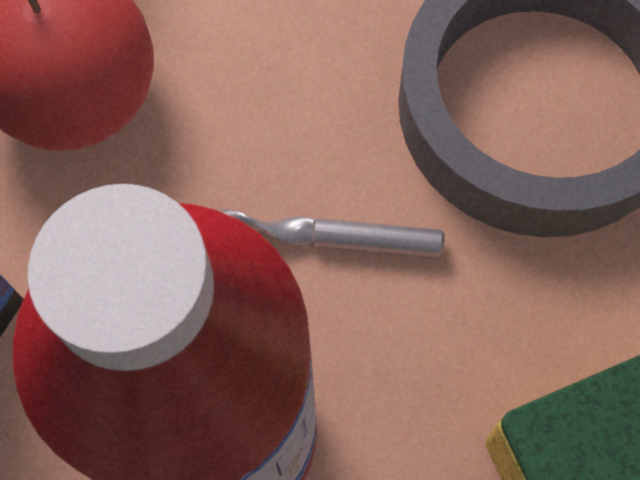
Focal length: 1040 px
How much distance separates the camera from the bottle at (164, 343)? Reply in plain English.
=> 17.5 cm or so.
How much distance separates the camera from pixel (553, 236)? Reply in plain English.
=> 34.6 cm or so.
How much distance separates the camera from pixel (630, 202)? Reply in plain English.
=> 33.3 cm or so.
